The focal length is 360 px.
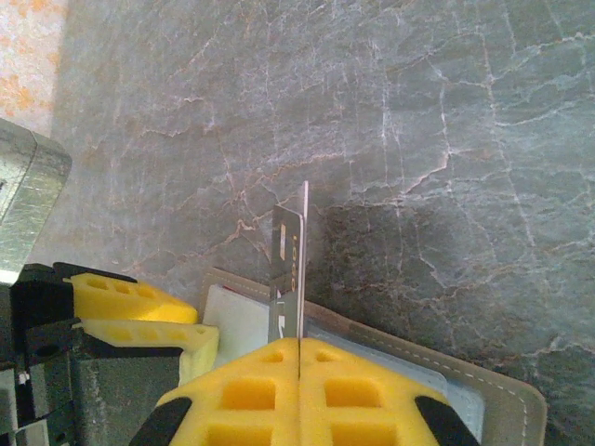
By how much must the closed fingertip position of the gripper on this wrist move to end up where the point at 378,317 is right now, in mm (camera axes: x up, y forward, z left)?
(1, 33, -27)

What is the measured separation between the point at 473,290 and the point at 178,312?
140mm

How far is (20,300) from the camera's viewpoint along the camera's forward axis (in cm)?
14.1

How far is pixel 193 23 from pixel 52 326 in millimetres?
198

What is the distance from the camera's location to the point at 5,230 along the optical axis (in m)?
0.101

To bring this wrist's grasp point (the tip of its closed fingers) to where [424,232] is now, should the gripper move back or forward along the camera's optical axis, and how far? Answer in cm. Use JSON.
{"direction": "forward", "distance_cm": 2.4}

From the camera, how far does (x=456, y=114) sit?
0.370 feet

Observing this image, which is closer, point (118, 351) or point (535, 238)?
point (535, 238)

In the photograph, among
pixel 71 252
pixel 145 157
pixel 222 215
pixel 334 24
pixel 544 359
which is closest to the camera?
pixel 544 359

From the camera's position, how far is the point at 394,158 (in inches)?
4.98

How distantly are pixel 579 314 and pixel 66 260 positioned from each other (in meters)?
0.442

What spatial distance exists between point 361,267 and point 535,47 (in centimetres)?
8.4

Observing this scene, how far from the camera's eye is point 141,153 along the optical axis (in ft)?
0.896

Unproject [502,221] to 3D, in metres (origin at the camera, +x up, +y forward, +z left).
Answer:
(0.000, 0.102, -0.057)

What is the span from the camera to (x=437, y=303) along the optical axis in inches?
4.43

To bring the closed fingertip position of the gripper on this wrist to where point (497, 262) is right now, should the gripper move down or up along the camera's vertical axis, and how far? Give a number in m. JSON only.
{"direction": "up", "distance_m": 0.023}

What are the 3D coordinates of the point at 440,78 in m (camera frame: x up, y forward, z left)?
(0.046, 0.117, -0.045)

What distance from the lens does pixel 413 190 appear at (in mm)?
121

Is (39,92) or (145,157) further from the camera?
(39,92)

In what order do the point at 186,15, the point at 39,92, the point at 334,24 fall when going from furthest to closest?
the point at 39,92, the point at 186,15, the point at 334,24

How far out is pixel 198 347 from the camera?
5.77 inches

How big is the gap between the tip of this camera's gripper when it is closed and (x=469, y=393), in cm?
5.2

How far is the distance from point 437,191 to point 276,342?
2.69 inches

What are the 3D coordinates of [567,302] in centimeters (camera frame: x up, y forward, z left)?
(-2.1, 9.0, -6.7)

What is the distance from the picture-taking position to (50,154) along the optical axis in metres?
0.104

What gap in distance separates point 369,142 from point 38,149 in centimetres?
10.5

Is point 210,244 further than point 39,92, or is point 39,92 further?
point 39,92
